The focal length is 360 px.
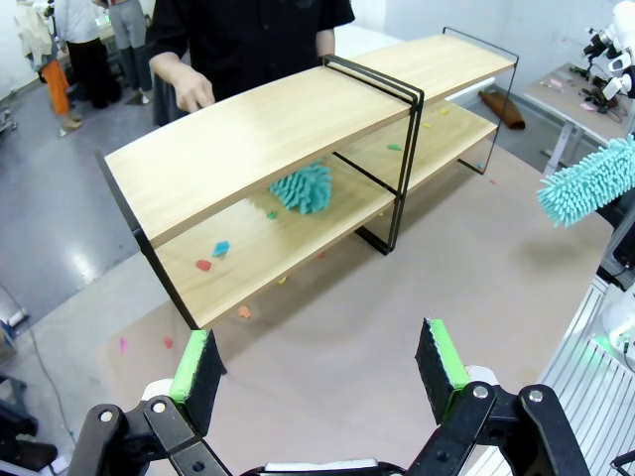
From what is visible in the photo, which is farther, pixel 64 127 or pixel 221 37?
pixel 64 127

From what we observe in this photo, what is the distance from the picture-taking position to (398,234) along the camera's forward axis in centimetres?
77.3

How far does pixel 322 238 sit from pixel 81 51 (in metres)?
2.834

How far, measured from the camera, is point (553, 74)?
173.8 cm

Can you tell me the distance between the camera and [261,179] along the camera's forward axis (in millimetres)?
374

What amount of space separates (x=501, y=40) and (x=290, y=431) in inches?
142.83

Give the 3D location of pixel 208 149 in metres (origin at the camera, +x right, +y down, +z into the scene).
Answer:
(-0.130, -0.113, 0.411)

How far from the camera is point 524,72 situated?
280.6 cm

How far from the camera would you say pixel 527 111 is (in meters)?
2.845

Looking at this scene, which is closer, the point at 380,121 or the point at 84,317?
the point at 380,121

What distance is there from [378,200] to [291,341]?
290mm

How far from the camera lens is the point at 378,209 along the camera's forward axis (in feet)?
1.971

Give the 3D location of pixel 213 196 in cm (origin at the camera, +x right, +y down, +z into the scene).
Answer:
(-10.6, -4.8, 35.6)

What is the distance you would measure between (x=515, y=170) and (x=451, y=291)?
509 millimetres

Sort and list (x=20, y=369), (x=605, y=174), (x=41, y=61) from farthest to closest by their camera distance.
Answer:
1. (x=41, y=61)
2. (x=20, y=369)
3. (x=605, y=174)

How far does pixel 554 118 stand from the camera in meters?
2.763

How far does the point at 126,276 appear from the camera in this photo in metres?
1.644

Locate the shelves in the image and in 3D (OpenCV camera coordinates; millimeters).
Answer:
[248, 138], at (-84, -129, 423)
